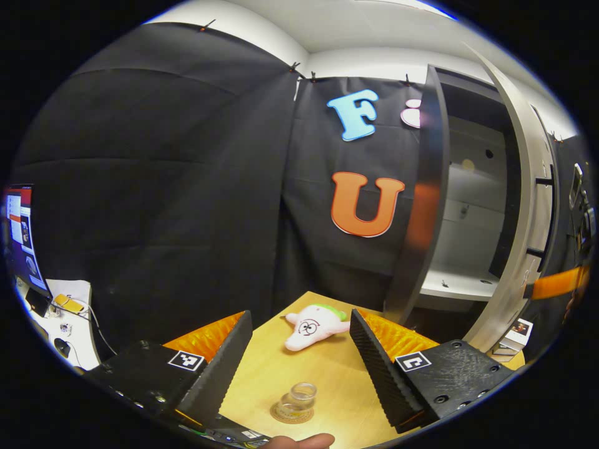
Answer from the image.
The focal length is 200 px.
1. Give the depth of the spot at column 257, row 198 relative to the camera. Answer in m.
0.928m
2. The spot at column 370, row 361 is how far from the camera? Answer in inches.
3.4in
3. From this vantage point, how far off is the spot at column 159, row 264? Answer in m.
0.641m
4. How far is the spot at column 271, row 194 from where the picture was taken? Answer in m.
0.984m
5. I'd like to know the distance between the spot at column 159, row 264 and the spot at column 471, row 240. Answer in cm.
111.7cm
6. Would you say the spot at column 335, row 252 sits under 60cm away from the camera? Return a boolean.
False
